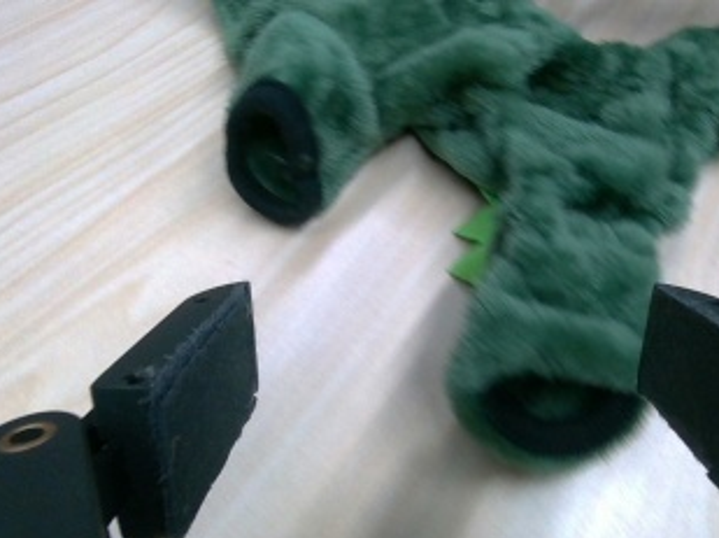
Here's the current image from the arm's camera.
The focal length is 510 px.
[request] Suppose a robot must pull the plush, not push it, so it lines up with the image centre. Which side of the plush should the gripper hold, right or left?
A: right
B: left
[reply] B
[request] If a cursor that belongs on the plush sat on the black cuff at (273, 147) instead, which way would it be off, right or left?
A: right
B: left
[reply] B
